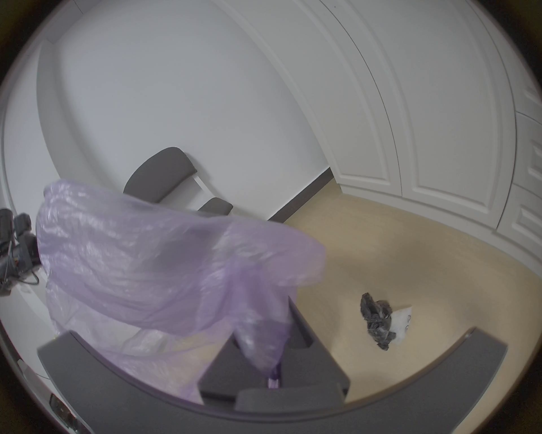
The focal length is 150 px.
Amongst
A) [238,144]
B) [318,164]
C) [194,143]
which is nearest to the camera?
[194,143]

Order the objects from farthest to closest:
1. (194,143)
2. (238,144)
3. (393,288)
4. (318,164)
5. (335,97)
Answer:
(318,164), (238,144), (194,143), (335,97), (393,288)

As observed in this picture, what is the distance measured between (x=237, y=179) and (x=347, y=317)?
32.08 inches

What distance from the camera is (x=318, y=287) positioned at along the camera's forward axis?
526mm

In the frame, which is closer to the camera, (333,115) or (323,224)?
(333,115)

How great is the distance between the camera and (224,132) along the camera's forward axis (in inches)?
27.61

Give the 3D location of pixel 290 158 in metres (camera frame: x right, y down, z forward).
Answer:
(0.126, -0.373, 0.889)

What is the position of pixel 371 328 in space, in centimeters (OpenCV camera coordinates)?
(24.0, 26.2, 24.9)

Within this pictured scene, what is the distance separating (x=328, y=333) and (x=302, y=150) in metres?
0.971

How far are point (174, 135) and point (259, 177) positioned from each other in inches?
20.71

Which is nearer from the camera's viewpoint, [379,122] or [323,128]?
[379,122]

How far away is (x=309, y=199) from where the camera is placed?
3.388ft

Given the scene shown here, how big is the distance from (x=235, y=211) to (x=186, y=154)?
1.389 ft

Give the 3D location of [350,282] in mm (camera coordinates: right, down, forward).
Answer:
(291, 238, 467)

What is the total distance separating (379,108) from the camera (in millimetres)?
324

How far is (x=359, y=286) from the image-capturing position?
43.5 centimetres

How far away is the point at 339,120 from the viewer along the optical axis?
0.494 metres

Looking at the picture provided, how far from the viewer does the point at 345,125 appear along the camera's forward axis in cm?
48.9

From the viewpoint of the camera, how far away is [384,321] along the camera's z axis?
222mm

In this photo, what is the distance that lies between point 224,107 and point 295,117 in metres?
0.443

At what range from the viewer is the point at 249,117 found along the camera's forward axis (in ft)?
2.369

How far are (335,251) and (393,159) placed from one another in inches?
17.26
